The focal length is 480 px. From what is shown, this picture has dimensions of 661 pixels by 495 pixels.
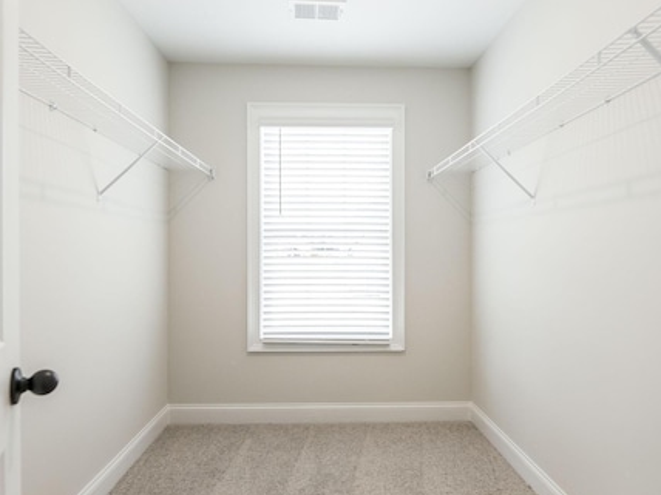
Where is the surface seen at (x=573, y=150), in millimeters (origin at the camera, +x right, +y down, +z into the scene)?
(1014, -405, 1984)

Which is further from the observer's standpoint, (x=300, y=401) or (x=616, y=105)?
(x=300, y=401)

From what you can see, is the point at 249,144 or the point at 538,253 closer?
the point at 538,253

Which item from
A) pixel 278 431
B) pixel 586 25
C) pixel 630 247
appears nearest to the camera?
pixel 630 247

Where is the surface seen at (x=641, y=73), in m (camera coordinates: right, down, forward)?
(0.99, -0.55, 1.51)

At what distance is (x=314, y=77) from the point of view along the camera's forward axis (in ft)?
10.8

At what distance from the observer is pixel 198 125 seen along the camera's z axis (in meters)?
3.29

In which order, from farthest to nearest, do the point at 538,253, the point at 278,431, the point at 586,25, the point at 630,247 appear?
the point at 278,431
the point at 538,253
the point at 586,25
the point at 630,247

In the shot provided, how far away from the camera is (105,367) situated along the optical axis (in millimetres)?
2329

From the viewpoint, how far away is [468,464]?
8.53 ft

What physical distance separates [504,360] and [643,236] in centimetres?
139

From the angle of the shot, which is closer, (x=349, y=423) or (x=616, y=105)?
(x=616, y=105)

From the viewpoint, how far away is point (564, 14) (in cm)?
208

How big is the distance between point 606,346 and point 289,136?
92.1 inches

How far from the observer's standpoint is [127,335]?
102 inches

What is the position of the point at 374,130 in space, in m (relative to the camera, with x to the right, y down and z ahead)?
(0.31, -0.81, 3.33)

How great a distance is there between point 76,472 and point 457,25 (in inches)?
116

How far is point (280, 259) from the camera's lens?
333cm

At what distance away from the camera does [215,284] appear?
3.29 metres

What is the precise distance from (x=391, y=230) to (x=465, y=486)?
1.64 meters

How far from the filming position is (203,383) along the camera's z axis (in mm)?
3272

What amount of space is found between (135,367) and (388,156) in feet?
6.86

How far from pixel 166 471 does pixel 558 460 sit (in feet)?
6.42
